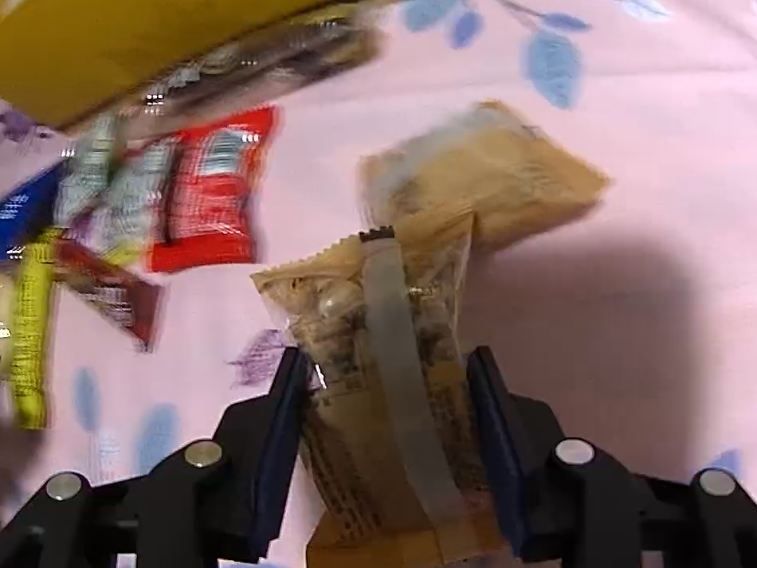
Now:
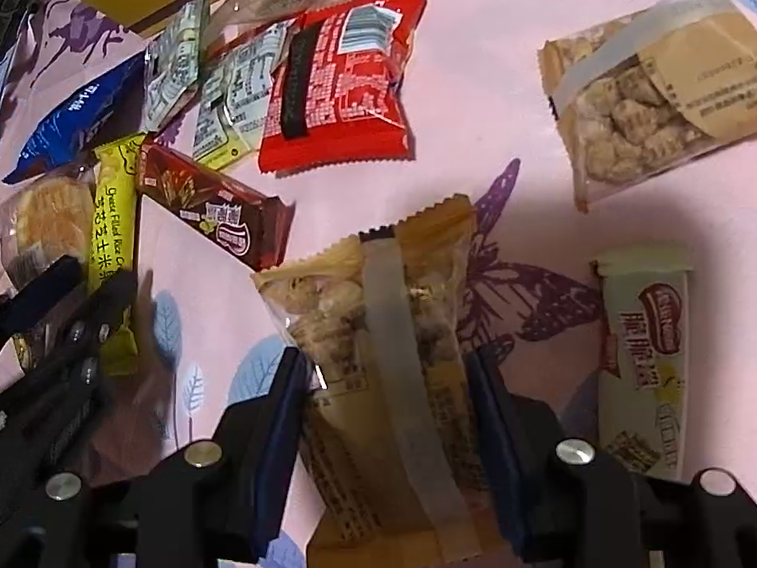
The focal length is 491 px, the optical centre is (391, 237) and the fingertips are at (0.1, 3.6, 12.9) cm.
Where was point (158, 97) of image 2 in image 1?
[74, 195]
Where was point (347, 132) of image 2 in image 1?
[207, 242]
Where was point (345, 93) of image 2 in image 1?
[204, 211]
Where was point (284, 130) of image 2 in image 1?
[165, 238]
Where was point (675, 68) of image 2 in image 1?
[440, 187]
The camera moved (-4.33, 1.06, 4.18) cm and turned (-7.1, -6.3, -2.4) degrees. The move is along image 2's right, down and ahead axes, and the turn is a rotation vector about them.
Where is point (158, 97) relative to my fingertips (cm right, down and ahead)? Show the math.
Match in image 1: (74, 195)
Lens distortion: too large to triangulate
Depth ≈ 23.4 cm
Right of the camera ≈ -12.4 cm
Down from the camera ≈ -7.5 cm
From the fingertips = (right, down, depth) - fingertips = (-12.4, -7.5, 23.4) - (0.1, 3.6, 12.9) = (-12.5, -11.1, 10.5) cm
Between the fingers? no
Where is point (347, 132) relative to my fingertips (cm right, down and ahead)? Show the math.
Match in image 1: (207, 242)
Lens distortion: too large to triangulate
Depth ≈ 17.3 cm
Right of the camera = (x - centre x) * depth / focal length = (347 - 391) * 17.3 / 491 = -1.6 cm
Down from the camera = (y - centre y) * depth / focal length = (132 - 237) * 17.3 / 491 = -3.7 cm
From the fingertips = (right, down, depth) - fingertips = (-1.6, -3.7, 17.3) - (0.1, 3.6, 12.9) = (-1.7, -7.3, 4.4) cm
Between the fingers? no
